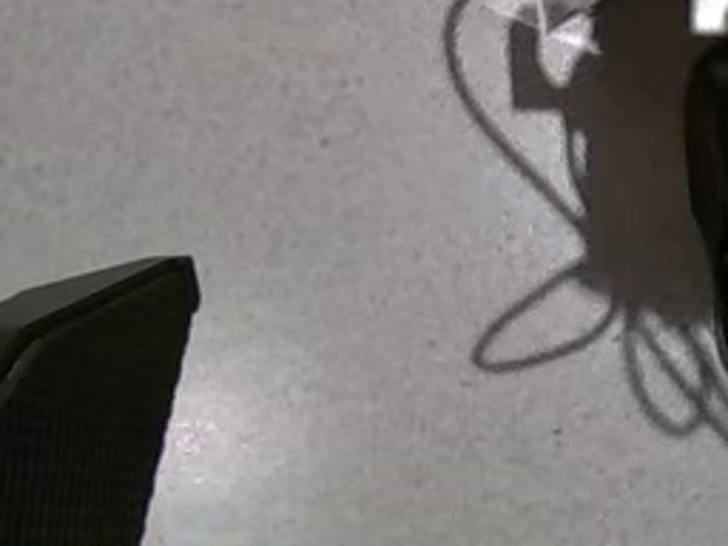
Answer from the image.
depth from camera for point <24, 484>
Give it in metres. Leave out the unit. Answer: 0.087
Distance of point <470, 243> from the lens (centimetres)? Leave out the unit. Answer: 59.2
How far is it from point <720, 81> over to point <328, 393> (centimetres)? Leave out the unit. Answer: 27.3
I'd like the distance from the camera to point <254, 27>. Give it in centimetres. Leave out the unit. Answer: 59.8
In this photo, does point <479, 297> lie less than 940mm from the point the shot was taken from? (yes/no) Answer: Yes
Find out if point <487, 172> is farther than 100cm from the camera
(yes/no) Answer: No
